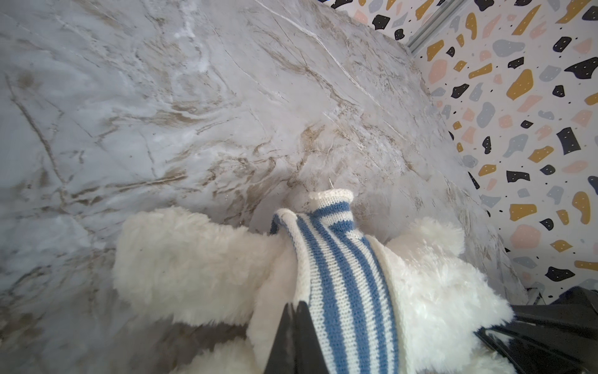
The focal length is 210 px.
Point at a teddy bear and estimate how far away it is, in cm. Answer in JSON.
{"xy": [399, 301], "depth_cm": 12.8}
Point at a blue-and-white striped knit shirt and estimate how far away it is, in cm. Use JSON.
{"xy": [341, 283], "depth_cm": 11.2}
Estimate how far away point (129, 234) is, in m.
0.132
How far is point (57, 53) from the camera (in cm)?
18.0
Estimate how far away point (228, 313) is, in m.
0.134
